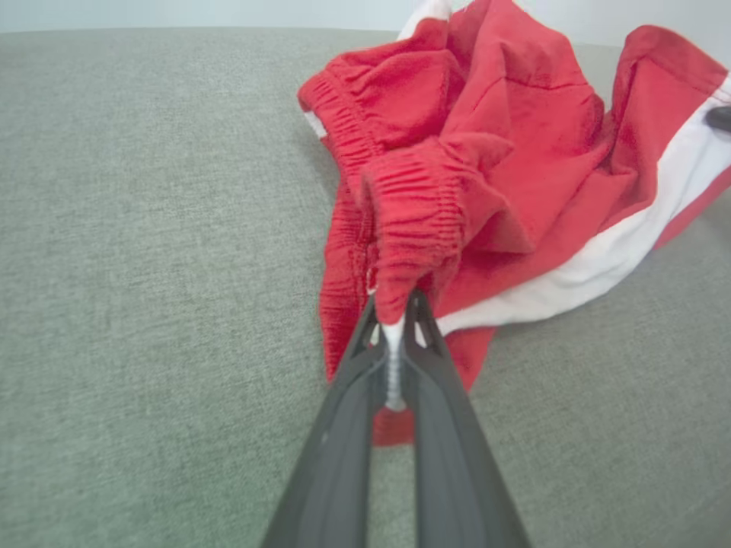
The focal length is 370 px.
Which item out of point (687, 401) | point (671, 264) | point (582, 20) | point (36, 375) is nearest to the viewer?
point (36, 375)

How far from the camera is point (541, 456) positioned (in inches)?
5.44

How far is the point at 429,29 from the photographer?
207 mm

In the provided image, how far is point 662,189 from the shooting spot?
187mm

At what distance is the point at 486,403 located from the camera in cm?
14.4

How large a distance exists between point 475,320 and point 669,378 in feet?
0.363

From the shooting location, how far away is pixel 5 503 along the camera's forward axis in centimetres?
10.6

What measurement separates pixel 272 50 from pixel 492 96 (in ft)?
0.696

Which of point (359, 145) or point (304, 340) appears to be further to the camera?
point (359, 145)

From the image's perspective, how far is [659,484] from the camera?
0.452 feet

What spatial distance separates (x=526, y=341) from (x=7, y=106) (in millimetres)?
305

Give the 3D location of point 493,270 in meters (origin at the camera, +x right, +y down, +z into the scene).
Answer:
(0.051, -0.001, 0.146)

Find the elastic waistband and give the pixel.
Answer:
[410, 197]

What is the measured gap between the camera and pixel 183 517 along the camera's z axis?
0.111m

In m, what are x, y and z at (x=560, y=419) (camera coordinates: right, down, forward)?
(0.081, 0.061, 0.147)

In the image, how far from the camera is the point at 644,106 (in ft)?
0.670

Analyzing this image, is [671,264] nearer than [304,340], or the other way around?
[304,340]

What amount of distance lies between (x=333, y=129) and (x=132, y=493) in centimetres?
16.0
